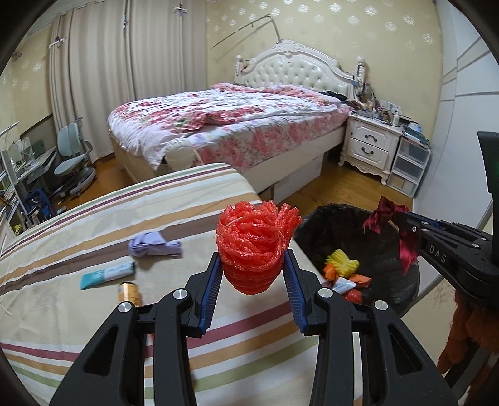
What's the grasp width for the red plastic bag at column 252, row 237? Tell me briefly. About 0.046 meters, judging by the image.
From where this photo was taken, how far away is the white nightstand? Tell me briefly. I'd estimate 1.405 meters.
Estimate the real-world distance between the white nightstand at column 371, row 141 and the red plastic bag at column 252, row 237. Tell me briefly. It's about 1.801 meters.
